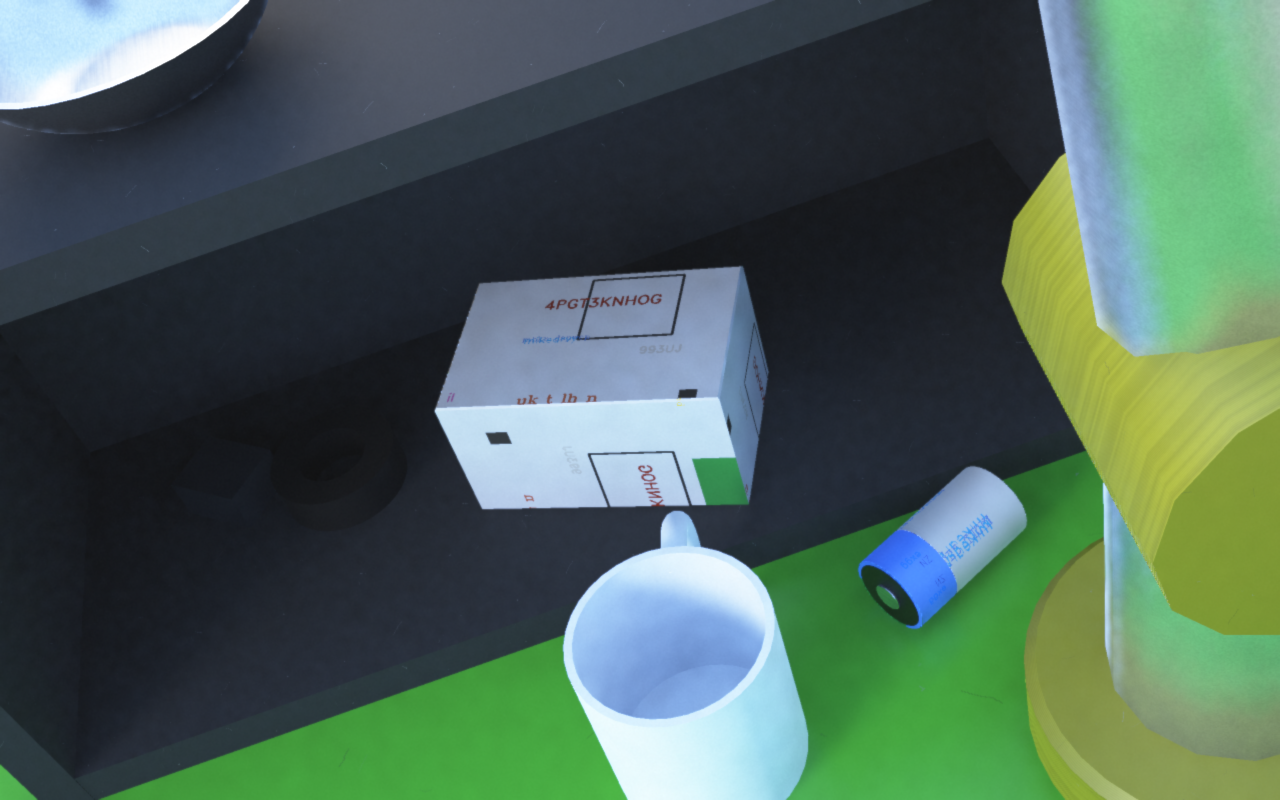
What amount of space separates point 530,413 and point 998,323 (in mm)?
214

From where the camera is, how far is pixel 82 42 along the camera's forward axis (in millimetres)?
502

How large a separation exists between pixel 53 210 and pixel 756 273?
35.0cm

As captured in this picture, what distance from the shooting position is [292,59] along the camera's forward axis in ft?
1.552

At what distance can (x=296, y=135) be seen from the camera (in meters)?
0.440

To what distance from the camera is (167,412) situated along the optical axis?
0.722 metres

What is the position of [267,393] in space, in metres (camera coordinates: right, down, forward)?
(-0.186, -0.003, 0.726)

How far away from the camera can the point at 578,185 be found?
0.692 metres

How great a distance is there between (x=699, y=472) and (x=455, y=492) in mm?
121

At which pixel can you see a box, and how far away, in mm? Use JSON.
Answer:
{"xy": [608, 391], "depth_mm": 575}

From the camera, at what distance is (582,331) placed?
60.3cm

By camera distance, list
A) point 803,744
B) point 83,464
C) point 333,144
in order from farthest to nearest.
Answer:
point 83,464 > point 803,744 > point 333,144

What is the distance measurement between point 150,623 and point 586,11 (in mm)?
348

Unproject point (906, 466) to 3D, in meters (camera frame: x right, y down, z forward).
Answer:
(0.110, 0.027, 0.598)

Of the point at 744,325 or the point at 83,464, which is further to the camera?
the point at 83,464

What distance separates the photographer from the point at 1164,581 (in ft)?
1.171

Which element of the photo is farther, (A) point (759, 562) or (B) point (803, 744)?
(A) point (759, 562)

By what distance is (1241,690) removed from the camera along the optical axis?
43.5 cm
